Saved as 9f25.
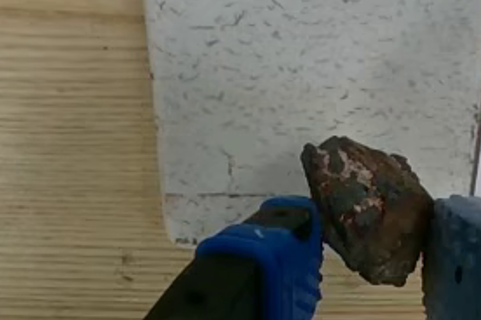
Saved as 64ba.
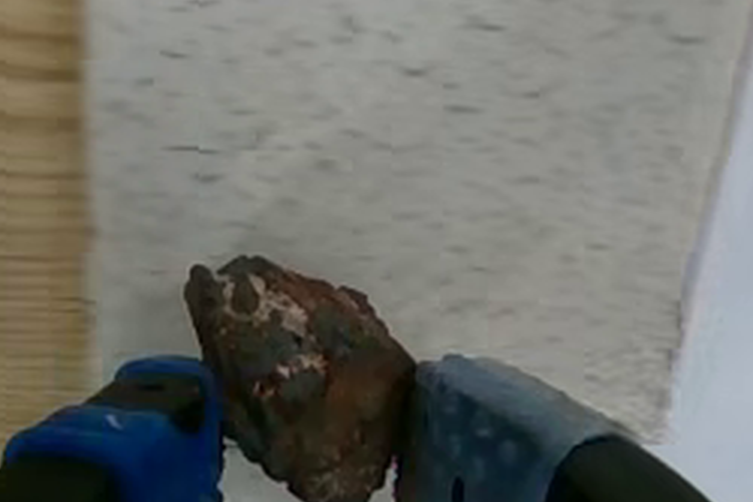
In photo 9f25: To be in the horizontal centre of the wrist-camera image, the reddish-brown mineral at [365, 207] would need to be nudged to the left.
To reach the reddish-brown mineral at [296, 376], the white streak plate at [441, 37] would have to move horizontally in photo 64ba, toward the left.
